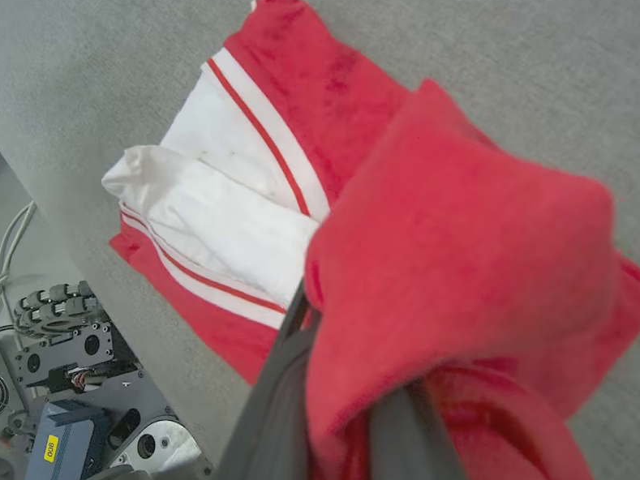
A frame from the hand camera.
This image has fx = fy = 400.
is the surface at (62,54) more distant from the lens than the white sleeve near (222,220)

yes

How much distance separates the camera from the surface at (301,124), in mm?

199 mm

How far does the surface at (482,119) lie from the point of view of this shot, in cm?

18.5 cm

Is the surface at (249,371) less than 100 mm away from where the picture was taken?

no

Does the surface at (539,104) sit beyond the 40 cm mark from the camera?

no

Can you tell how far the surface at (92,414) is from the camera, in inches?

20.2 in

